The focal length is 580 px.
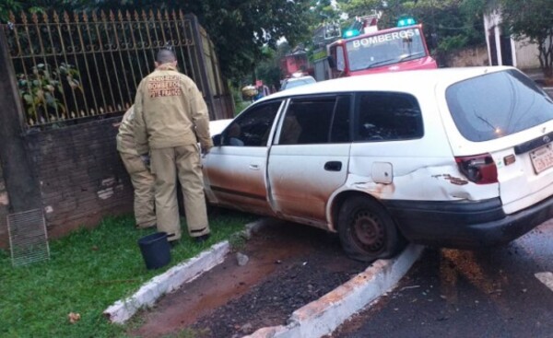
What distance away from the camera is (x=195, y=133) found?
572cm

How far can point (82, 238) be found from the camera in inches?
242

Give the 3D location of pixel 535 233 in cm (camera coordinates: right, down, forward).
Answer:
(232, 58, 519)

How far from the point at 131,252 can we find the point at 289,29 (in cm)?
918

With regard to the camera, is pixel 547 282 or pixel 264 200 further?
pixel 264 200

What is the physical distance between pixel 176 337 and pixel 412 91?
2382mm

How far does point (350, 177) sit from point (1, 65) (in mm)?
3886

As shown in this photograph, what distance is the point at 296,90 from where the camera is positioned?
5.39 m

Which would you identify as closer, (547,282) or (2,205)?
(547,282)

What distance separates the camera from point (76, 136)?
6395mm

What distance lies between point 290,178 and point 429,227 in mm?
1415

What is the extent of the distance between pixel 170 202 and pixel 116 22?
2.62 m

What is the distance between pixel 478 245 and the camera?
12.9ft

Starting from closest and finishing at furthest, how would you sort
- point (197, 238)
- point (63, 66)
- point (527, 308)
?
1. point (527, 308)
2. point (197, 238)
3. point (63, 66)

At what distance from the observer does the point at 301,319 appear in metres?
3.64

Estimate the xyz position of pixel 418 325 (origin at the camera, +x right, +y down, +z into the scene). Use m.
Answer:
(0.92, 1.01, 3.75)

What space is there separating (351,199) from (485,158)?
1181 mm

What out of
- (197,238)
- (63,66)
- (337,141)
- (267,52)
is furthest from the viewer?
(267,52)

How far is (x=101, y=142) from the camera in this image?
660 centimetres

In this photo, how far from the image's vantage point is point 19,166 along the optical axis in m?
5.95

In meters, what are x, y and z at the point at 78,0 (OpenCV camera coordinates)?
(-3.74, -3.19, 10.95)

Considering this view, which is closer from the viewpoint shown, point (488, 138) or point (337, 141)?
point (488, 138)

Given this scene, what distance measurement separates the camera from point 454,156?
387cm
